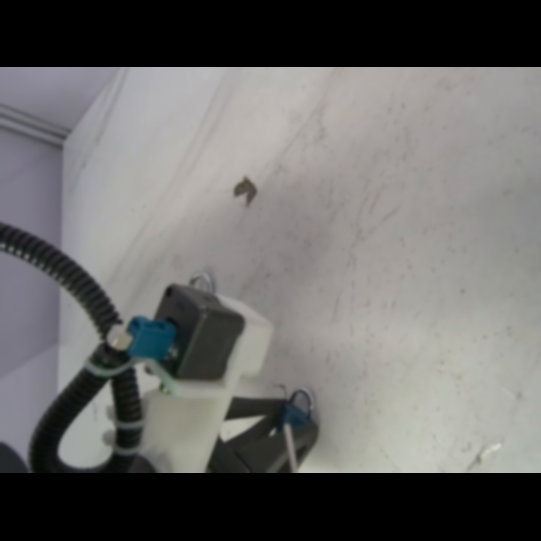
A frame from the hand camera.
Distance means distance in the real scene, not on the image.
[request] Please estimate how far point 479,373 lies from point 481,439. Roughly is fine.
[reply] 3 cm
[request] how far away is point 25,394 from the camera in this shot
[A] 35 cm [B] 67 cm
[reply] B
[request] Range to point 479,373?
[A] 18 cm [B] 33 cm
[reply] A
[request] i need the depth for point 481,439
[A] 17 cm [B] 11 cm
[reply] A
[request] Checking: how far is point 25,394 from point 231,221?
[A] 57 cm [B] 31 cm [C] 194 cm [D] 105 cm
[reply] A
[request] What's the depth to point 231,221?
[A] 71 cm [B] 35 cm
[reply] B
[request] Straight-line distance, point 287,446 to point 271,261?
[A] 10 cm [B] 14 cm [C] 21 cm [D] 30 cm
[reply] B
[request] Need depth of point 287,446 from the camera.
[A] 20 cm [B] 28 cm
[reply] A
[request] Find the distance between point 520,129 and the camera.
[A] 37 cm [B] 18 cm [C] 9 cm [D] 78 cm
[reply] B
